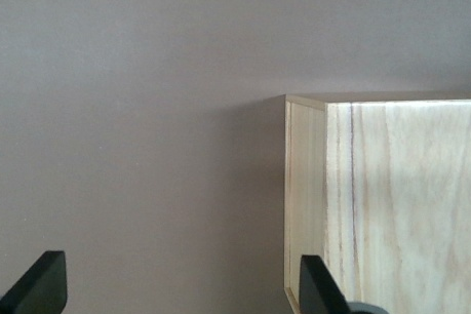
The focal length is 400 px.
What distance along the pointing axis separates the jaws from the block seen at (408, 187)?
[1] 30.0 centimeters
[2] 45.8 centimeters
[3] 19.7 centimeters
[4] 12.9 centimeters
1
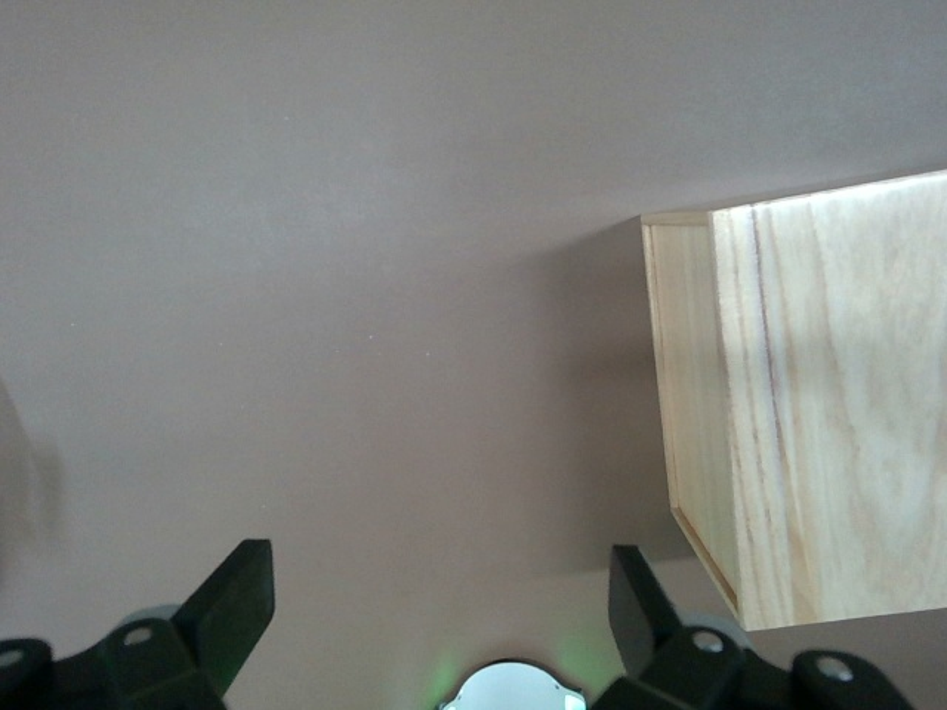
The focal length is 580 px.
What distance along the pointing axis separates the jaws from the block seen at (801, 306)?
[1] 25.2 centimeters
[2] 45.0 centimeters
1
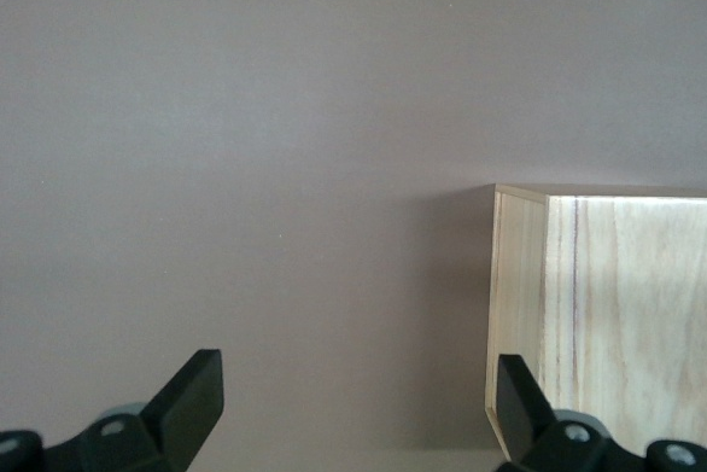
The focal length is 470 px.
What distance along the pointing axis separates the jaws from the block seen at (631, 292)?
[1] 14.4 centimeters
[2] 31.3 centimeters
2
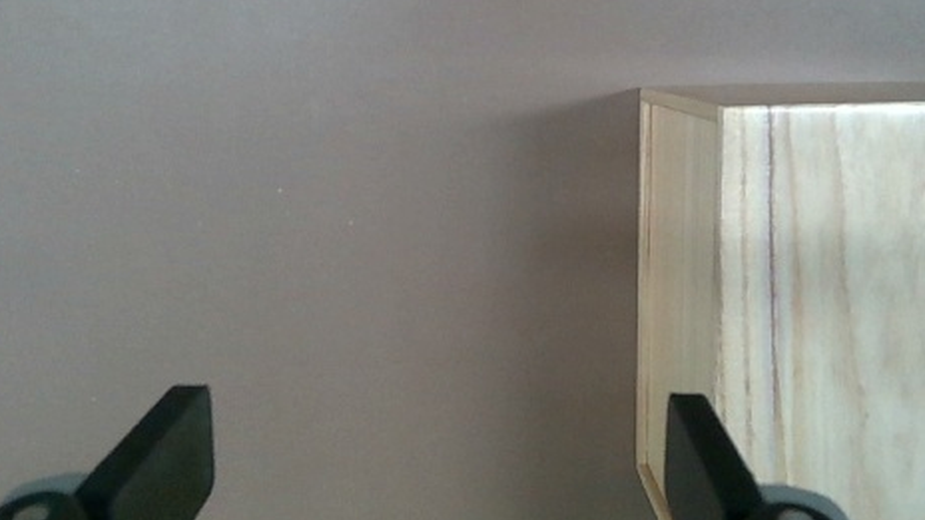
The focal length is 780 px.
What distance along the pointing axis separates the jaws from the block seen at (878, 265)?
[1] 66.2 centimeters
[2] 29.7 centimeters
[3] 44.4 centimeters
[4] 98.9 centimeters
2
